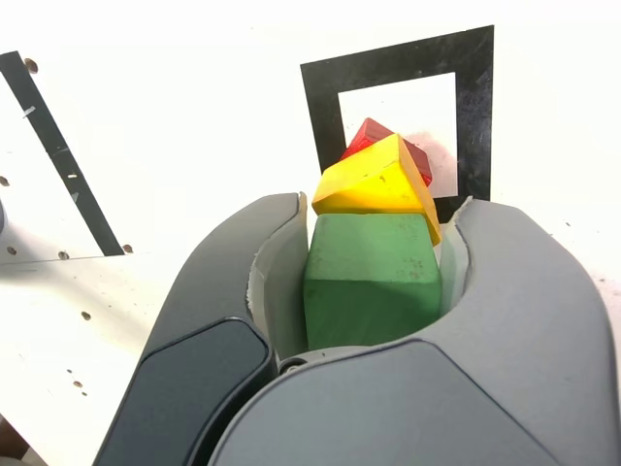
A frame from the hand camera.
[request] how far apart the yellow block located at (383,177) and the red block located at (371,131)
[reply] It comes to 61 mm.
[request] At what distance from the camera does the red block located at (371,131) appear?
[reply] That's 195 mm.
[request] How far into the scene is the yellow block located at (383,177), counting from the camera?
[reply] Its depth is about 143 mm.
